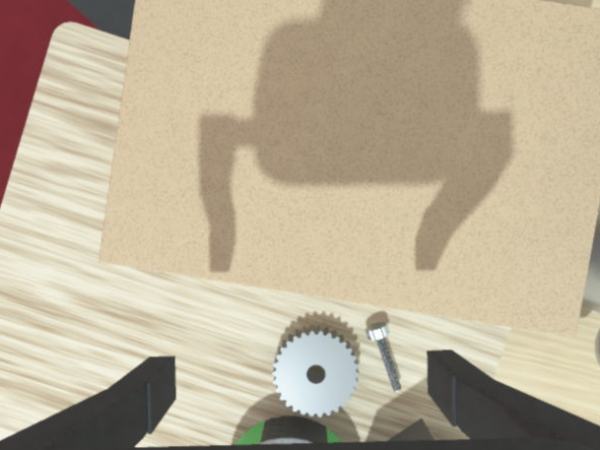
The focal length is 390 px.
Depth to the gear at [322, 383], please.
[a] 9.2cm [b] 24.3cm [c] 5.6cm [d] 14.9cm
b
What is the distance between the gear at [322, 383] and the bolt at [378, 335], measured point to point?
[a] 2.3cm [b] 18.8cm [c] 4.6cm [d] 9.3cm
c
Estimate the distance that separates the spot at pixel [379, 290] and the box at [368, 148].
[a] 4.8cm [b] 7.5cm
b
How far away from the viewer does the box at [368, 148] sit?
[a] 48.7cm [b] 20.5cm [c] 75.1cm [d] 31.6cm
b
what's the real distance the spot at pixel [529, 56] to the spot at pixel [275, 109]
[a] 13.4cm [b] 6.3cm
a
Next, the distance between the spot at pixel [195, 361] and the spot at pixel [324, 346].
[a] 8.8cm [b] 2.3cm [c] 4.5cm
a
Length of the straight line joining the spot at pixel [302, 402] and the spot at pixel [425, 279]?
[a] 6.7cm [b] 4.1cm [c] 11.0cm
c
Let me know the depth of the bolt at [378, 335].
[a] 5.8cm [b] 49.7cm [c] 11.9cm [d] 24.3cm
d
